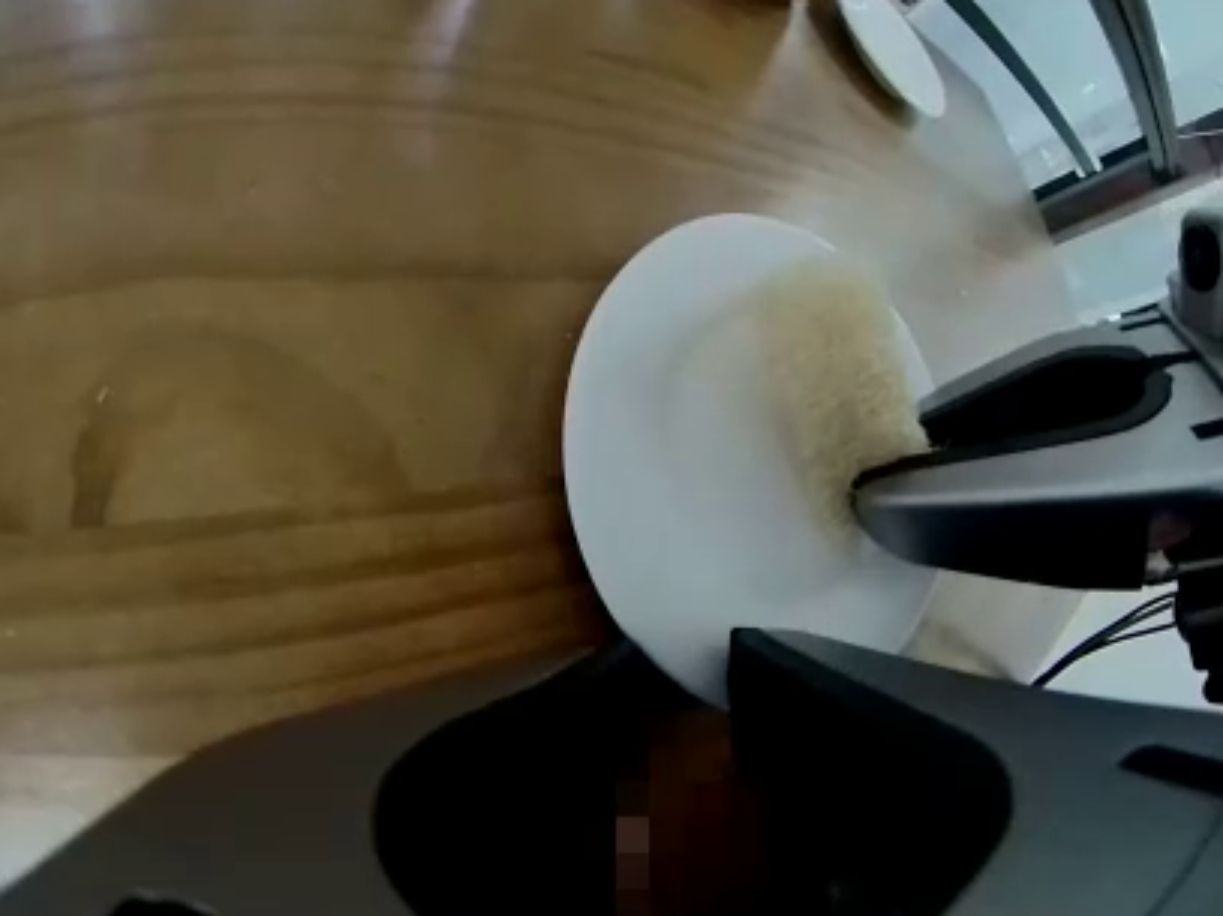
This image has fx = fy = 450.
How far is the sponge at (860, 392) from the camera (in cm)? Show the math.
Real size ≈ 4.1 cm
Endpoints: (777, 415), (908, 380)
Size in the image = sqrt((908 - 777)^2 + (415 - 380)^2) = 136 px
Depth = focal length * real size / size in the image = 450 * 4.1 / 136 = 13.6 cm
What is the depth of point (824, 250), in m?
0.15
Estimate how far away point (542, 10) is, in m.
0.13
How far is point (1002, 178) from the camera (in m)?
0.37
